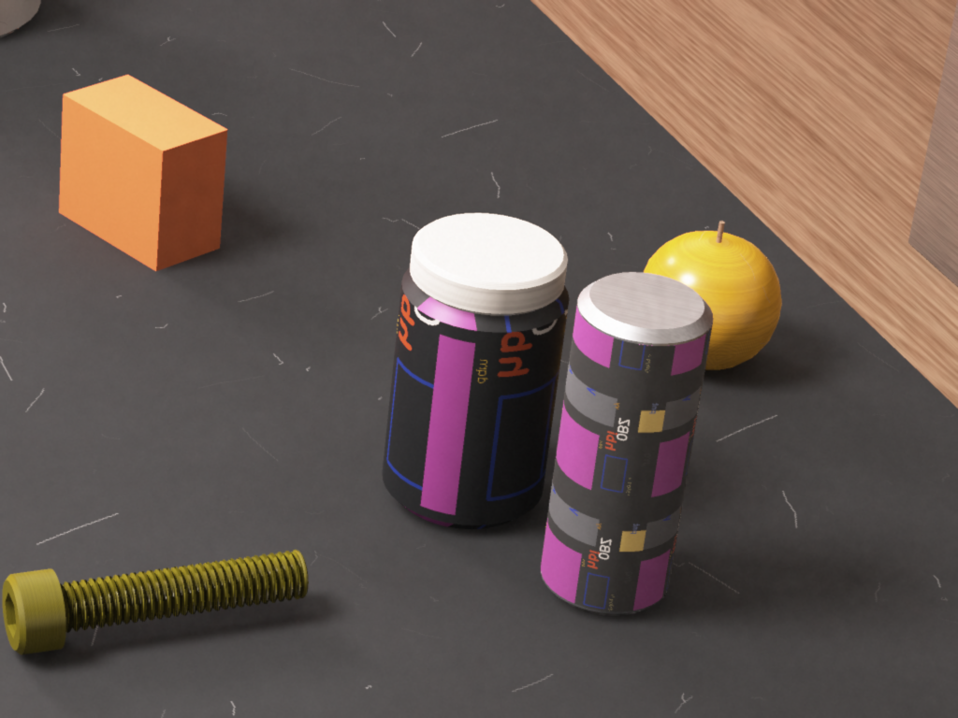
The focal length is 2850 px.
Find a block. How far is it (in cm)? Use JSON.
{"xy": [142, 171], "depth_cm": 134.3}
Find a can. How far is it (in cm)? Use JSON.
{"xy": [625, 442], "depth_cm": 110.5}
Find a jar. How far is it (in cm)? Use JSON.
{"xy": [475, 370], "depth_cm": 115.0}
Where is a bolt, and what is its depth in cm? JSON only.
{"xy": [141, 595], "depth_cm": 109.5}
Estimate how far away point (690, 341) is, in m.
1.089
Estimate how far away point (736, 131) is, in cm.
377.5
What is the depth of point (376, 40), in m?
1.619
